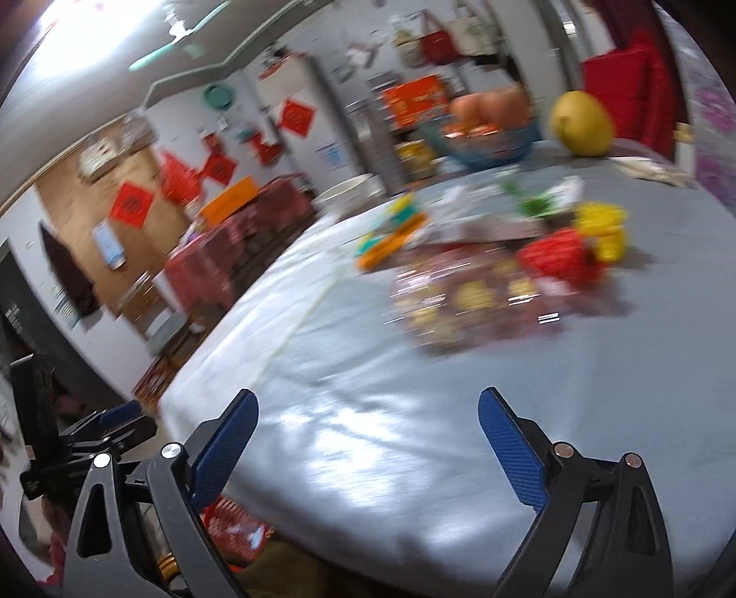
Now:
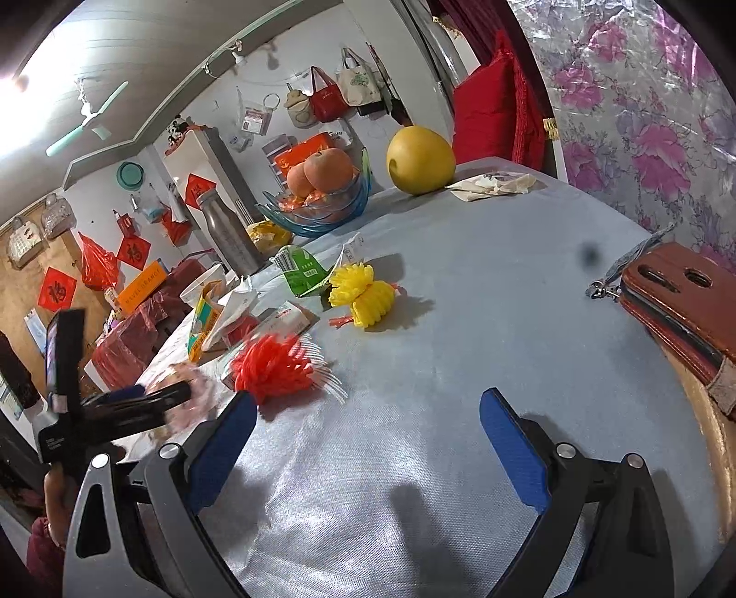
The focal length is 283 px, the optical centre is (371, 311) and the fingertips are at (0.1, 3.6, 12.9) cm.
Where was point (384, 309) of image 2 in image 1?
[624, 250]
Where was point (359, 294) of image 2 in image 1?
[617, 231]
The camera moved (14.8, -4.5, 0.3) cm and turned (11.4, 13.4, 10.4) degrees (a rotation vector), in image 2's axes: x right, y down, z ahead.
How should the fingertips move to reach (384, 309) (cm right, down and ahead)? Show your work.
Same point in image 1: (624, 250)
Lens distortion: too large to triangulate
Depth by eye ~ 21.4 cm
Right of the camera = (x - centre x) * depth / focal length = (384 - 371) * 21.4 / 283 = 1.0 cm
Down from the camera = (y - centre y) * depth / focal length = (309 - 311) * 21.4 / 283 = -0.2 cm
From the fingertips = (right, down, depth) - fingertips = (1.0, -0.2, 21.4) - (0.1, 3.6, 12.9) = (0.9, -3.8, 8.5) cm
Between the fingers? no
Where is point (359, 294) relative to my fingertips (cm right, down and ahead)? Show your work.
Same point in image 1: (617, 231)
Lens distortion: too large to triangulate
Depth by eye ~ 20.5 cm
Right of the camera = (x - centre x) * depth / focal length = (359 - 371) * 20.5 / 283 = -0.9 cm
Down from the camera = (y - centre y) * depth / focal length = (294 - 311) * 20.5 / 283 = -1.2 cm
From the fingertips = (right, down, depth) - fingertips = (-0.9, -1.2, 20.5) - (0.1, 3.6, 12.9) = (-1.0, -4.8, 7.6) cm
Between the fingers? no
